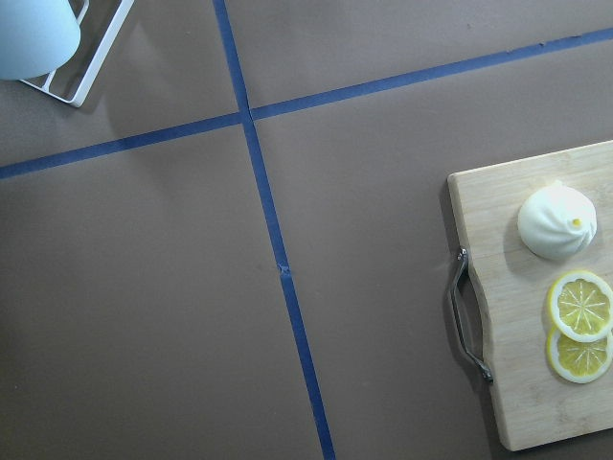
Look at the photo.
Can you tell how far the white bun near column 557, row 220 is from the camera? Roughly is fine.
I'd say 13 inches.

Need depth of the surface at column 594, row 65 from the camera. Roughly is fine.
That's 15 inches.

Estimate the camera's range to the surface at column 121, row 295. Roughly is fine.
It's 15 inches away.

Give the depth of the surface at column 207, row 350 relative to the camera. Roughly is fine.
It's roughly 15 inches from the lens.

How far is the white bun near column 557, row 220 away from the surface at column 594, row 65? Roughly is fine.
It comes to 6 inches.

Tell me how far into the scene the surface at column 588, row 235 sits, measured from the camera. Roughly is fine.
The camera is 13 inches from the surface at column 588, row 235.

